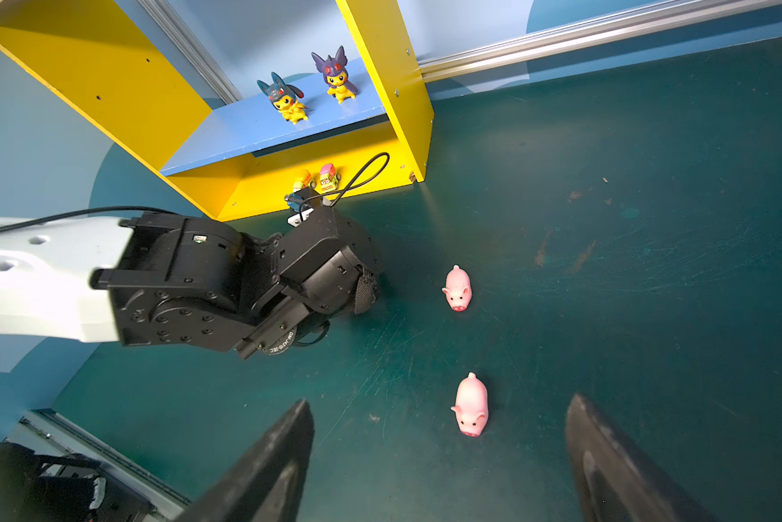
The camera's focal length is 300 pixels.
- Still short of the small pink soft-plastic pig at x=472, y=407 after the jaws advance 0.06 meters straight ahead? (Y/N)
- Y.
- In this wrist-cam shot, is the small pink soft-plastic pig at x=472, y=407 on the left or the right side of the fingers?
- Right.
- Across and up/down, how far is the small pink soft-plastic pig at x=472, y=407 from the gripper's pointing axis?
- Right: 0.039 meters, down: 0.170 meters.
